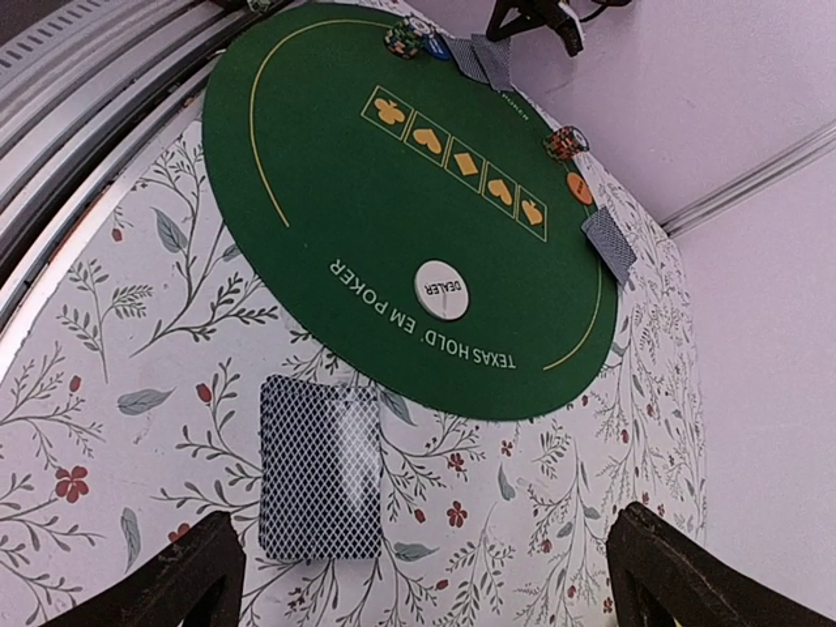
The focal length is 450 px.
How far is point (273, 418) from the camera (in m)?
0.207
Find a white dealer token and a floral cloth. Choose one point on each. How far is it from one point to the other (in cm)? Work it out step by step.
White dealer token: at (442, 294), depth ≈ 32.8 cm
Floral cloth: at (128, 391), depth ≈ 18.9 cm
Gap in the image plane ≈ 17.1 cm
Depth gap = 32.8 − 18.9 = 13.9 cm
Distance = √(gap in the image plane² + depth gap²) = √(17.1² + 13.9²) = 22.0 cm
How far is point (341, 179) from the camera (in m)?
0.318
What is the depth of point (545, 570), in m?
0.294
